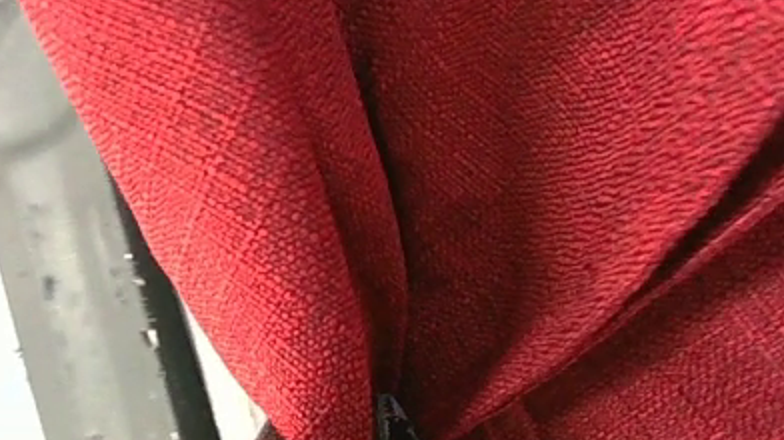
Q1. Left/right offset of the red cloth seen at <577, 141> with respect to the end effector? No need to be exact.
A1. 0.03 m right.

